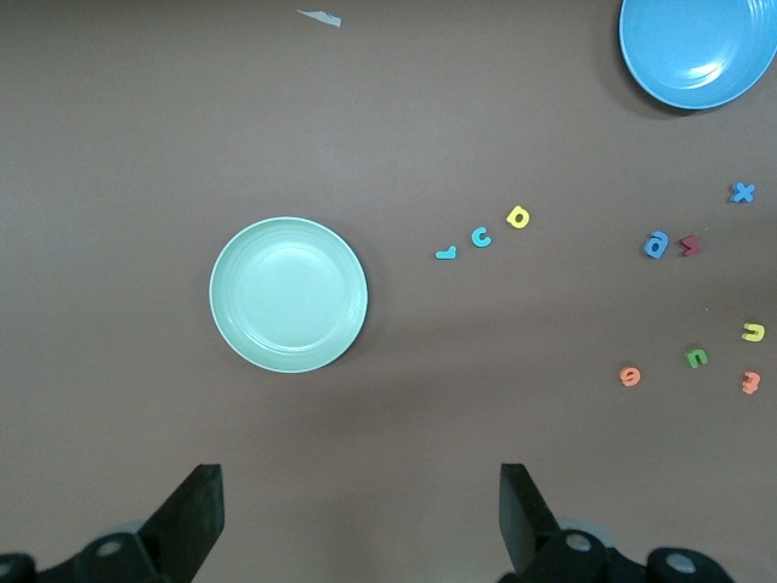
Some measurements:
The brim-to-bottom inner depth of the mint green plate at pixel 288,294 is 1.7 cm.
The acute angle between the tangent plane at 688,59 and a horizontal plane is 0°.
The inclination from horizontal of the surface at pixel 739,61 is 23°.
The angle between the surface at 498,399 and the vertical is 90°.
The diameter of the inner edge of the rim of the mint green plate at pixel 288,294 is 18.4 cm.
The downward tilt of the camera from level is 83°.
